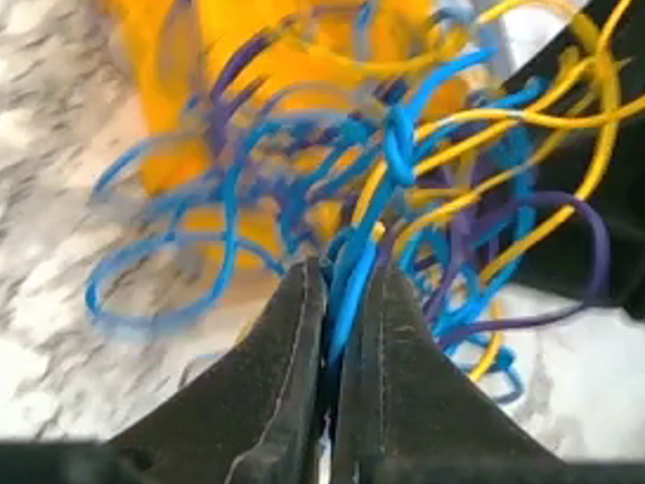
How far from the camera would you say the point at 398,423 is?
8.5 centimetres

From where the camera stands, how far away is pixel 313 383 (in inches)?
3.84

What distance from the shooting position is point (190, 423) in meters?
0.086

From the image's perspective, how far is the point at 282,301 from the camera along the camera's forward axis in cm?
12.7

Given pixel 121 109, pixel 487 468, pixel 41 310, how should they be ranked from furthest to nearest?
pixel 121 109 > pixel 41 310 > pixel 487 468

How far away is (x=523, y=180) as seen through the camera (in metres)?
0.228

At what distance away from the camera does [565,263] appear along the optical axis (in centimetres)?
24.4

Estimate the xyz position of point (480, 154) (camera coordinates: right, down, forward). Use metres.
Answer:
(0.039, -0.021, 0.222)

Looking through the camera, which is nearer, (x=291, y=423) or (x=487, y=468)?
(x=487, y=468)

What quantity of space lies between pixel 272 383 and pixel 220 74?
0.790 feet

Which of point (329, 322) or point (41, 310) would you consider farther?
point (41, 310)

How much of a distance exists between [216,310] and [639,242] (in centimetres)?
18.1

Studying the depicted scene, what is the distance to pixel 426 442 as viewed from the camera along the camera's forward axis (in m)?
0.081

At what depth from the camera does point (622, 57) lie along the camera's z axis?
225 millimetres

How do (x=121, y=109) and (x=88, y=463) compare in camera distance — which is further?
(x=121, y=109)

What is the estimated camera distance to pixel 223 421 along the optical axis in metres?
0.086

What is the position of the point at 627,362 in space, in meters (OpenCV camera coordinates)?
(0.162, 0.064, 0.485)

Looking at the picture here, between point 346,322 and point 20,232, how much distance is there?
248 millimetres

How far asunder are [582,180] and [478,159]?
32mm

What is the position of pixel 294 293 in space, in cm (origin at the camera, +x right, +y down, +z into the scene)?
(-0.4, 0.7, 13.0)

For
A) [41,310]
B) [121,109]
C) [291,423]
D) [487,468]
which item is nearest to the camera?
[487,468]

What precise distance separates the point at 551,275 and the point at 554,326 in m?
0.234

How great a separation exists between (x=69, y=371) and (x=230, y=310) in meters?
0.070
